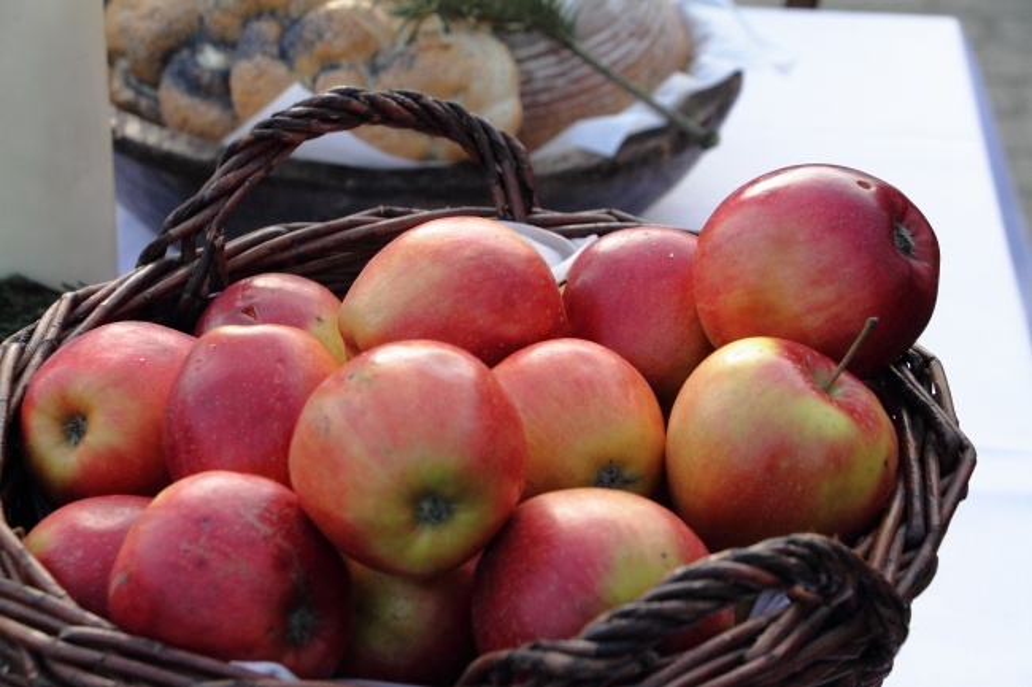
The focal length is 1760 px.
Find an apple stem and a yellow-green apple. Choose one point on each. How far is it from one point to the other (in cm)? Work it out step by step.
Apple stem: at (850, 354), depth ≈ 56.7 cm
Yellow-green apple: at (577, 564), depth ≈ 52.1 cm
Difference in the image plane ≈ 10.9 cm
Depth difference = 56.7 − 52.1 = 4.6 cm
Distance = √(difference in the image plane² + depth difference²) = √(10.9² + 4.6²) = 11.8 cm
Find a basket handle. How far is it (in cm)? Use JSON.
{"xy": [340, 119], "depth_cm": 65.9}
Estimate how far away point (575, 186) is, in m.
0.884
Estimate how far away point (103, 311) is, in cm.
66.0
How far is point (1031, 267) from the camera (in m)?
0.944
